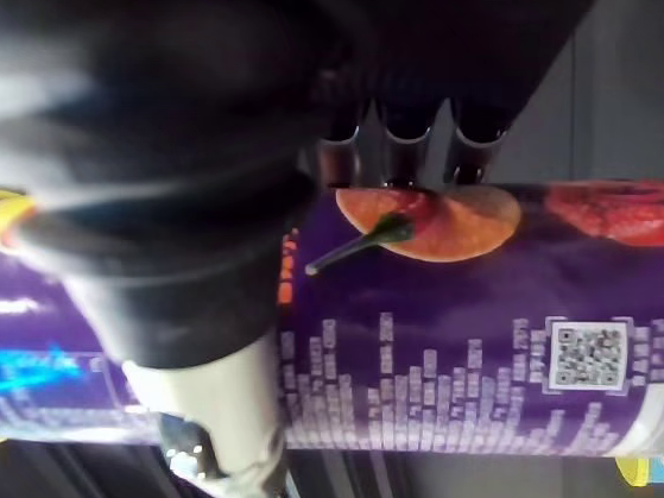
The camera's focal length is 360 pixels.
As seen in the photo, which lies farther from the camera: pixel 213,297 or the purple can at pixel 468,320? the purple can at pixel 468,320
